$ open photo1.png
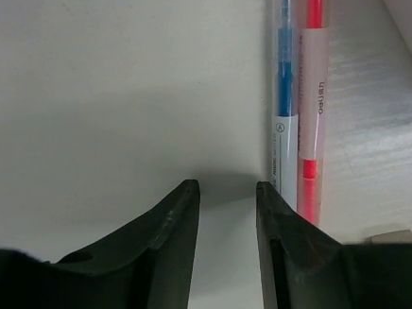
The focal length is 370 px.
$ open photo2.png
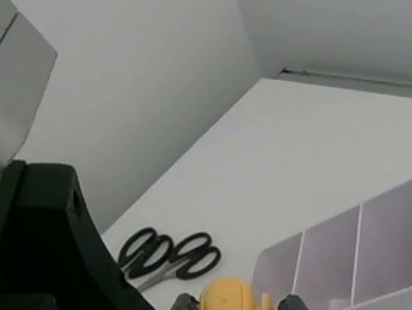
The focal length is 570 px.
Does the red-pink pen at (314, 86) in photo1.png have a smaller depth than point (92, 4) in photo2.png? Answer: yep
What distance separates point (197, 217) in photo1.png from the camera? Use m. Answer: 0.150
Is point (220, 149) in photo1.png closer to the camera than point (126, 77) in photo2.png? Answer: yep
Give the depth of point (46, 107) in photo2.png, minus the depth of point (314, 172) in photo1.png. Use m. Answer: 0.566
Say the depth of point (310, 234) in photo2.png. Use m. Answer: 0.432
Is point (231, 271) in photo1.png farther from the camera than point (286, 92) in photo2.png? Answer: nope
